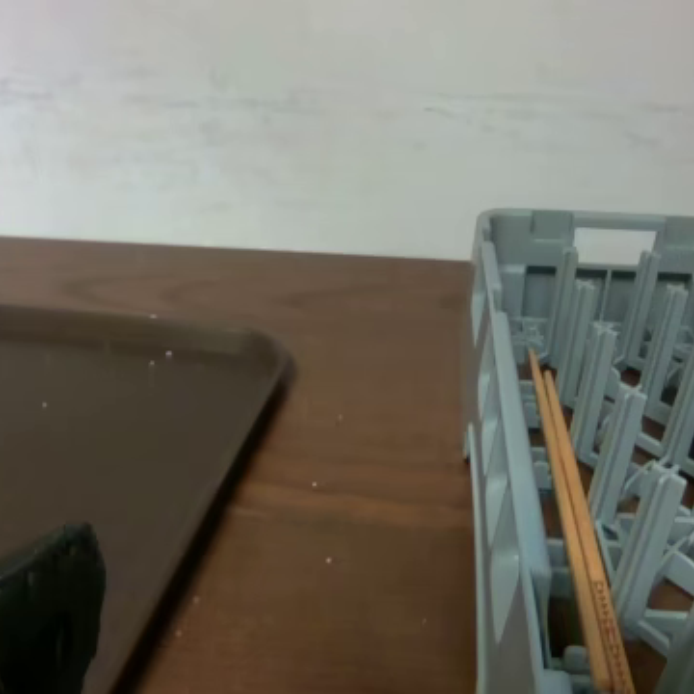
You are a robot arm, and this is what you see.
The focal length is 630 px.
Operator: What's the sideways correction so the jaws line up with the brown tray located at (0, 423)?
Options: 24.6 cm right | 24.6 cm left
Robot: 24.6 cm left
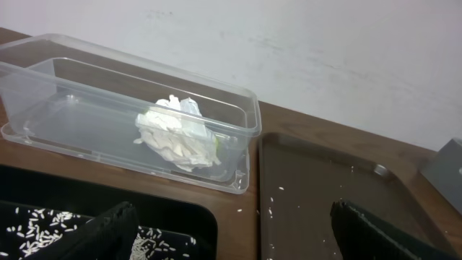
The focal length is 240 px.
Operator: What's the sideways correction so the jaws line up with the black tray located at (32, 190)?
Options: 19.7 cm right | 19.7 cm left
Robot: 19.7 cm left
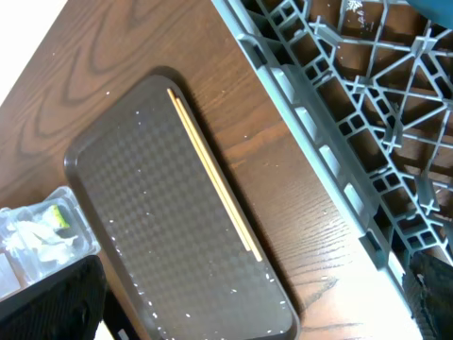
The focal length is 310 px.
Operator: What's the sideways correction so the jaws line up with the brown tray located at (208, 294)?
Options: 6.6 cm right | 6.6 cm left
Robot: 6.6 cm left
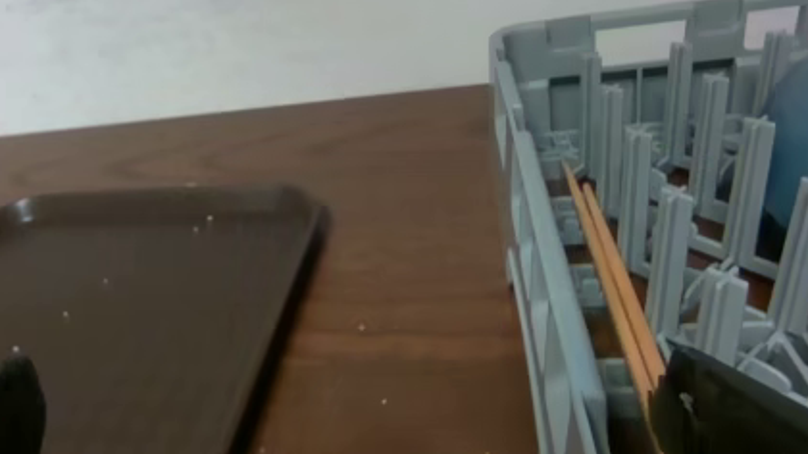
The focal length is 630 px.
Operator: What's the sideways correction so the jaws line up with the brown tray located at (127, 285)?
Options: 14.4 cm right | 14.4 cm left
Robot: 14.4 cm left
